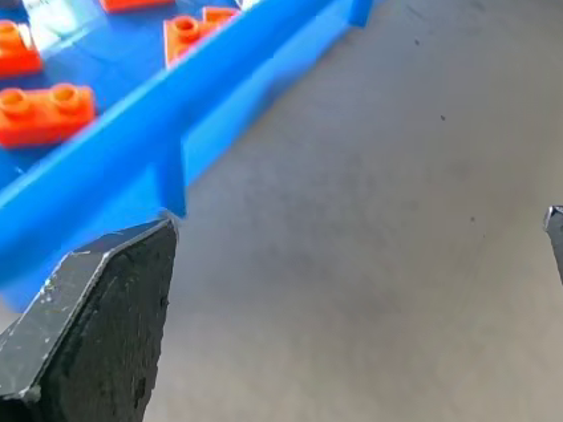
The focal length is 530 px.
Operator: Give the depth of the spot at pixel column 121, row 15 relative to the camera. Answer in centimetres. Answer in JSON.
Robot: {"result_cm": 21.8}
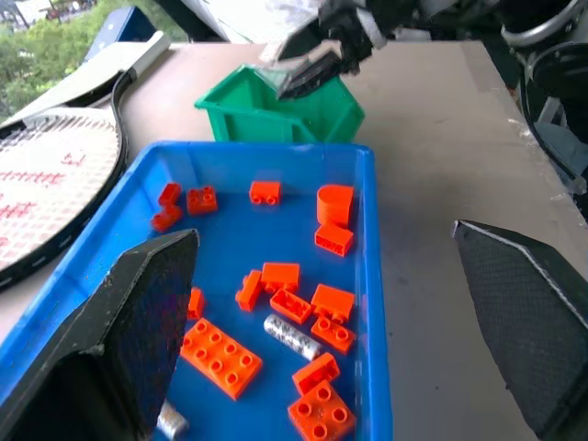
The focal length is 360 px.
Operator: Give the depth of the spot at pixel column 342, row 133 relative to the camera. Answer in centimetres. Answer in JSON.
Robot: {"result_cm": 41.0}
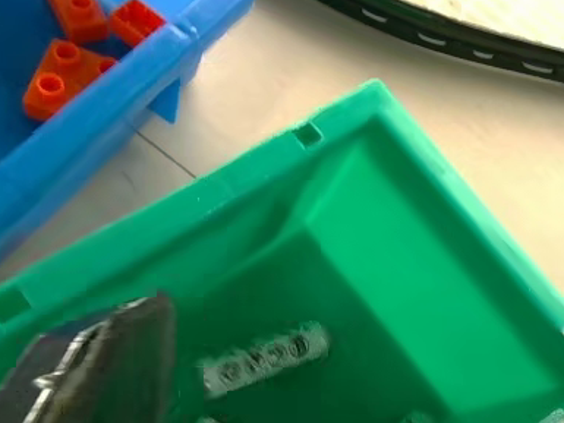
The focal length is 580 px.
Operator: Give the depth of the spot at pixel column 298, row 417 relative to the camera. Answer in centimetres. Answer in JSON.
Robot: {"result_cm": 20.3}
